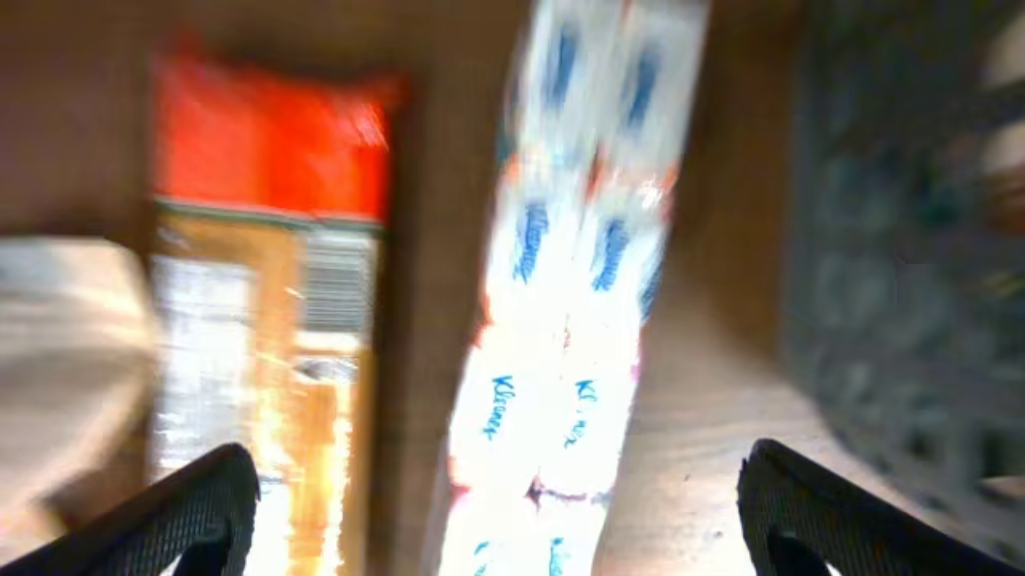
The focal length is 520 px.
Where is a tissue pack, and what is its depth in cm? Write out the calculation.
Pixel: (578, 274)
Endpoints: (486, 272), (651, 302)
Span in the image = √((651 - 486)² + (302 - 272)²) = 168 px
Actual span ≈ 5.5 cm
Depth = focal length × actual span / span in the image = 520 × 5.5 / 168 = 17.0 cm
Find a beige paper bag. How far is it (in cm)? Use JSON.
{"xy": [58, 368], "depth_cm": 20.0}
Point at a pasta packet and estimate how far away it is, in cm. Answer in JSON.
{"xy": [274, 240], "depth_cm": 18.4}
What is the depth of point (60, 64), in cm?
20.3
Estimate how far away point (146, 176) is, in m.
0.211
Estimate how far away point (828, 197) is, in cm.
21.0
